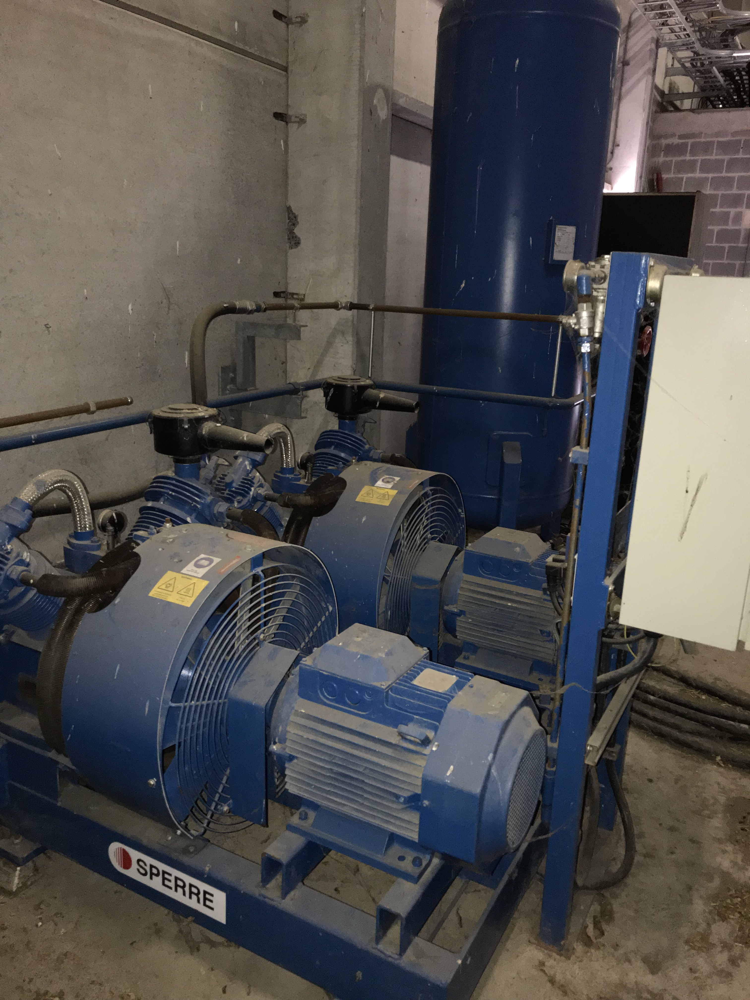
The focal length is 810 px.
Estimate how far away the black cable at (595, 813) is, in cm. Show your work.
Edge pixels: (611, 760), (601, 889)
Real span ≈ 34.5 cm
Span in the image = √((611 − 601)² + (889 − 760)²) = 129 px
Depth = focal length × real span / span in the image = 810 × 34.5 / 129 = 216.6 cm
